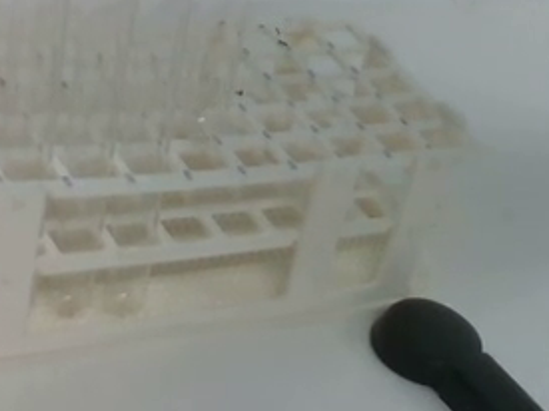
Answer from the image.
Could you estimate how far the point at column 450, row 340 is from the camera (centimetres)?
44.6 cm
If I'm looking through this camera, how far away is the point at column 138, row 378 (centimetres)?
41.5 cm
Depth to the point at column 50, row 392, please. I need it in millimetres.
401 mm
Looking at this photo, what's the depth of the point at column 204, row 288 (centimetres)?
44.5 cm
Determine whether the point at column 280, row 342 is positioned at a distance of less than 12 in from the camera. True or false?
false
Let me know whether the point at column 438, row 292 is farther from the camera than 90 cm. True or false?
false
